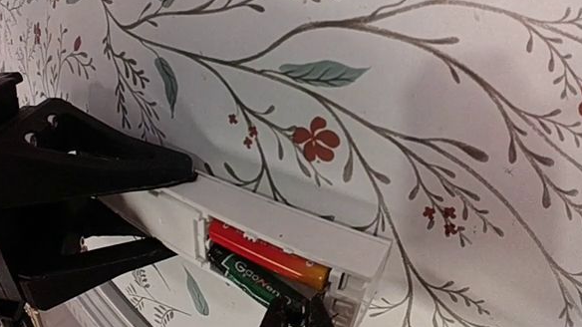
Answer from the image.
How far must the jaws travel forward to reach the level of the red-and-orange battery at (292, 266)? Around 11 millimeters
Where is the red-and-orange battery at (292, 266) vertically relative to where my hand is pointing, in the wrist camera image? Up 8 millimeters
